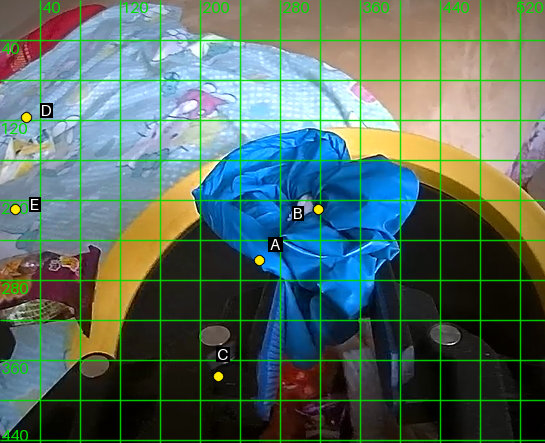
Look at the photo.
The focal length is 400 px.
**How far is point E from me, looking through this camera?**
roughly 35.0 centimetres

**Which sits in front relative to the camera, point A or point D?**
point A

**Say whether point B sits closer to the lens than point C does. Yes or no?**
no

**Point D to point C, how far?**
roughly 53.3 centimetres

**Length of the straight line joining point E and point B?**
roughly 37.1 centimetres

